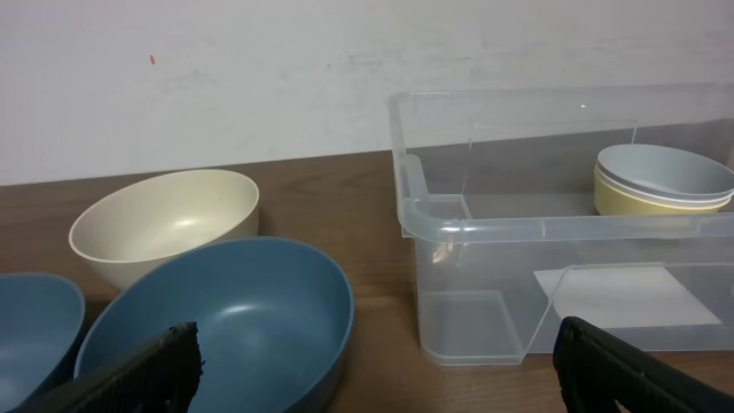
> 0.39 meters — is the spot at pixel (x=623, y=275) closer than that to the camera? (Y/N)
Y
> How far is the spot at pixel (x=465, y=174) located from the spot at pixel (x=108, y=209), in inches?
About 15.0 inches, straight-line.
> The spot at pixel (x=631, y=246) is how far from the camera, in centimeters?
That's 19.2 centimeters.
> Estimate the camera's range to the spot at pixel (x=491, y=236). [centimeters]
Close to 19.2 centimeters.
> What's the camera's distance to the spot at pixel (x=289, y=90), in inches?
Around 21.1 inches.
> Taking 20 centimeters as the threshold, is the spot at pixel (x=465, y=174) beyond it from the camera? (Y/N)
Y
